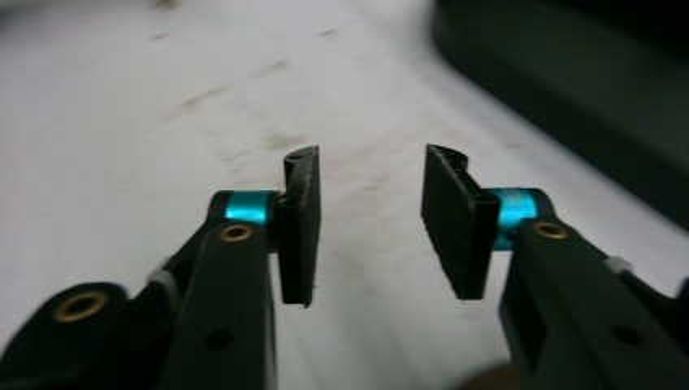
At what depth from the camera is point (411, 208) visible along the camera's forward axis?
181 mm

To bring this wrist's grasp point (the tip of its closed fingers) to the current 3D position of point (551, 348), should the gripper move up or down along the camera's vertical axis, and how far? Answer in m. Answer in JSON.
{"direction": "down", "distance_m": 0.020}

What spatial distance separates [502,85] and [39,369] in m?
0.232

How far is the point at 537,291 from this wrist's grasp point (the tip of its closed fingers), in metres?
0.055

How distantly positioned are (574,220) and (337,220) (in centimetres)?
11.8

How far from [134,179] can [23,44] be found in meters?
0.196

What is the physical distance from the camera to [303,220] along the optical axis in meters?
0.083

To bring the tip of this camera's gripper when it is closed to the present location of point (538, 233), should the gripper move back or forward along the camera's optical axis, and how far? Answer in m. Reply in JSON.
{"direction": "back", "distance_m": 0.038}

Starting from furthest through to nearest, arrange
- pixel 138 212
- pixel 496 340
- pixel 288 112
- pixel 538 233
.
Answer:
pixel 288 112 → pixel 138 212 → pixel 496 340 → pixel 538 233

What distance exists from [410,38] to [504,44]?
0.227ft

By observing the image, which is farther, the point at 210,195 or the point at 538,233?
the point at 210,195

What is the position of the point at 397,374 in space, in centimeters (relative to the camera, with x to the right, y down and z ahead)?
(2.1, 7.0, 13.7)

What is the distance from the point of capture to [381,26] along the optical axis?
0.280m

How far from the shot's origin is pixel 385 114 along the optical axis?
0.221 metres

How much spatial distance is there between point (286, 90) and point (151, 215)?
0.116m

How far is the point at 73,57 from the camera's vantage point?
269 millimetres

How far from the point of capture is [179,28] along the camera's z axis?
0.288 metres

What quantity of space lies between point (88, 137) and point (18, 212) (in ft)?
0.186

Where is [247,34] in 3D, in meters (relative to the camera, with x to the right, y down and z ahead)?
(-0.076, -0.127, 0.279)

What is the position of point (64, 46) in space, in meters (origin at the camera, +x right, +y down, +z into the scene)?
(-0.222, -0.118, 0.278)

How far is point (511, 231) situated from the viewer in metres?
0.084

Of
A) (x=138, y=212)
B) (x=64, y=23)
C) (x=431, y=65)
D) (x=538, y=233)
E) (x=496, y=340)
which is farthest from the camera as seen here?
(x=64, y=23)

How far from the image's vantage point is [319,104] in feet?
0.749

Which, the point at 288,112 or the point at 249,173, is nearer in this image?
the point at 249,173

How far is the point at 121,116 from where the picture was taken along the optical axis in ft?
0.749

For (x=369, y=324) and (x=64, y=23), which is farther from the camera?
(x=64, y=23)

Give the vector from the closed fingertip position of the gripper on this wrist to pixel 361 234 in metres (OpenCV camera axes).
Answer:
(0.000, 0.013, 0.061)
